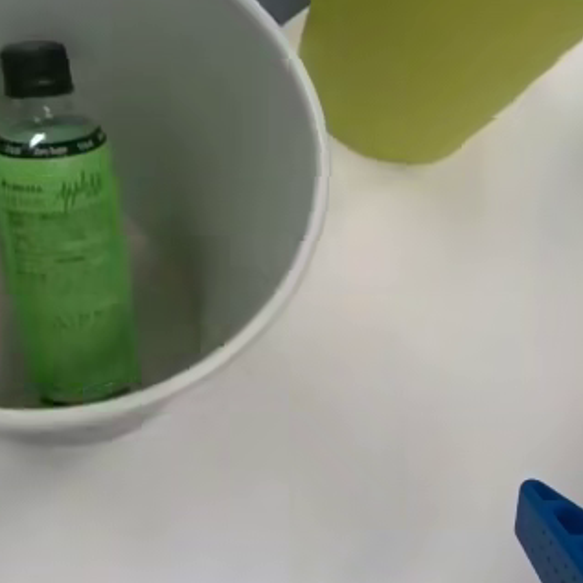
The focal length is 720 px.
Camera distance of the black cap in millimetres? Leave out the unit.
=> 322
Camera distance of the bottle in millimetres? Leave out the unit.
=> 321
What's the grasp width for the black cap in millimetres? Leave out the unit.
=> 29
